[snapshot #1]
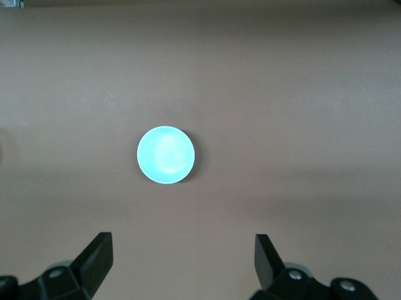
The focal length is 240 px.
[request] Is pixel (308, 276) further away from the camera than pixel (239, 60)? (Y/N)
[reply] N
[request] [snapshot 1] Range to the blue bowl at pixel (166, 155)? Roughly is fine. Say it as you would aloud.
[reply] fifty-four centimetres
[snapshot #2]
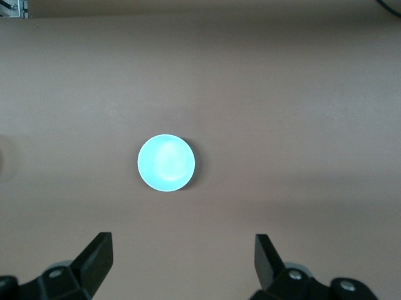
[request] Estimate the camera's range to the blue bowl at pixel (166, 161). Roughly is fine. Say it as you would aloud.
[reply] fifty-four centimetres
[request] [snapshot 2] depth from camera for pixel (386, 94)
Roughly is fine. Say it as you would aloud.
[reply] fifty centimetres
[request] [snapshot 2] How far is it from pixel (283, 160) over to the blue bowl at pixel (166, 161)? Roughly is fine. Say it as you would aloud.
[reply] twenty-six centimetres
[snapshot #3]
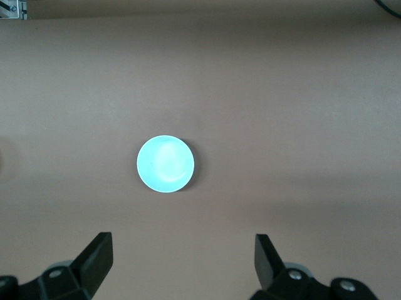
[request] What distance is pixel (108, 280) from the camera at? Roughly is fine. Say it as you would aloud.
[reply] fifty-seven centimetres
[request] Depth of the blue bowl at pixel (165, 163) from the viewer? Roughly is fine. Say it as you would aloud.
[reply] fifty-four centimetres
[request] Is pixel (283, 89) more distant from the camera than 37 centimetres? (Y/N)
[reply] Y
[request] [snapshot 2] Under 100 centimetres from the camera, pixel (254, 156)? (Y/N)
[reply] Y
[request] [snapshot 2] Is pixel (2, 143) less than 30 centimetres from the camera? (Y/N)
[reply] N
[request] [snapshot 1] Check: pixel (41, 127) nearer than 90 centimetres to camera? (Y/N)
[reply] Y
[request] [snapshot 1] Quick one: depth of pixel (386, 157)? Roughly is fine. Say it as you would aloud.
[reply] fifty-one centimetres
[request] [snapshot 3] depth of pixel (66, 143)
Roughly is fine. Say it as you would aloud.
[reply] fifty-six centimetres
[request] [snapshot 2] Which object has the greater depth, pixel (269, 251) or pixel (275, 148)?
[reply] pixel (275, 148)
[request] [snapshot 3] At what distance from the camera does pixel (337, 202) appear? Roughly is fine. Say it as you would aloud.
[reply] fifty-two centimetres
